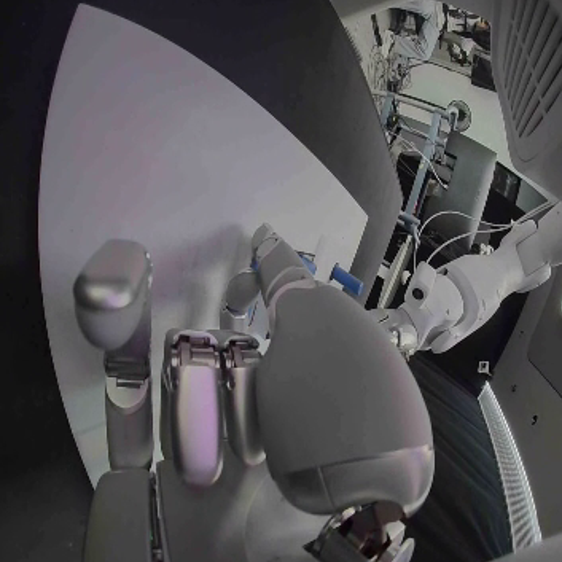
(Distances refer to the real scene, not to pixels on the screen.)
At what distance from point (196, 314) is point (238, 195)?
0.068 meters

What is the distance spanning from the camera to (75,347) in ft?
0.239

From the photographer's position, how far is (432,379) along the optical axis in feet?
6.505

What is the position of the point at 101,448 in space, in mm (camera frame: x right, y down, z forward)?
(-120, 87, 92)

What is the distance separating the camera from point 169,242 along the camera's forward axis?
103mm

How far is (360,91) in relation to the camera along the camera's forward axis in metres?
0.203

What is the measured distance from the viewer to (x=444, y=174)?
3.634 ft

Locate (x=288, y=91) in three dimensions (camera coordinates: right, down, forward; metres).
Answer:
(0.007, -0.108, 0.132)

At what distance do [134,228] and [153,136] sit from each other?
0.117 feet

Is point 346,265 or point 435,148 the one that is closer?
point 346,265

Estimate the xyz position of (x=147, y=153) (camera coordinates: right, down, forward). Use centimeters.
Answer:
(-5.9, -4.8, 7.9)

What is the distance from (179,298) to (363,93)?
10.26 inches

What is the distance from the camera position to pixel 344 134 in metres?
0.209

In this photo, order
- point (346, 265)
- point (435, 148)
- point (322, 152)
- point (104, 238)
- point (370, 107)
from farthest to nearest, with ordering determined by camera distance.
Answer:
point (435, 148)
point (346, 265)
point (370, 107)
point (322, 152)
point (104, 238)

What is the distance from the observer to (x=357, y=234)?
13.47 inches

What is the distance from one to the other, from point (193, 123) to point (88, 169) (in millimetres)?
53

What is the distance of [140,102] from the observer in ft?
0.225

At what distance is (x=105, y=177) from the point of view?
0.068m

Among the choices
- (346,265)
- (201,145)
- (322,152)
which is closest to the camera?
(201,145)

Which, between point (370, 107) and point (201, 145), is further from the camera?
point (370, 107)

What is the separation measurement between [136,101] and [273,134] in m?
0.090

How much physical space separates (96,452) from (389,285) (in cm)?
154.5

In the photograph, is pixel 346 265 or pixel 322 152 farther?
pixel 346 265
